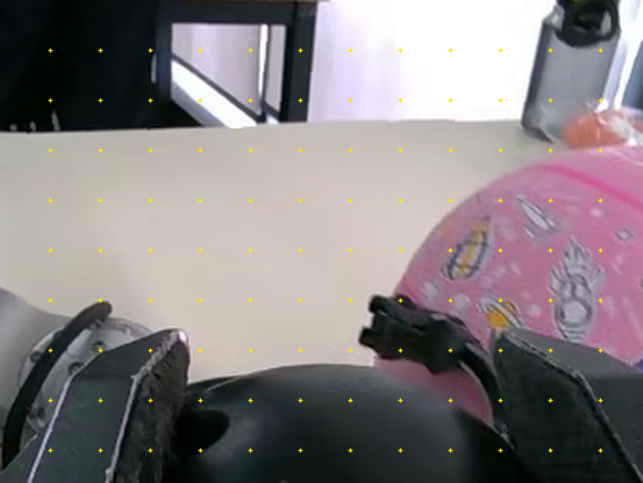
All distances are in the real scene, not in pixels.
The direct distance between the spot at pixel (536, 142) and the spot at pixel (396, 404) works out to 33.0 inches.
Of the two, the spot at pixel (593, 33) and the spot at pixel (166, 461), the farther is the spot at pixel (593, 33).
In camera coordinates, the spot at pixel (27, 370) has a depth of 9.5 inches.
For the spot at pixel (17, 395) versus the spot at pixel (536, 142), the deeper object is the spot at pixel (536, 142).
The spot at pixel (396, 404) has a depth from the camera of 3.3 inches.
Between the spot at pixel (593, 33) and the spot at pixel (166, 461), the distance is 33.7 inches.
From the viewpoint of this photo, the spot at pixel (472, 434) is 3.3 inches away.
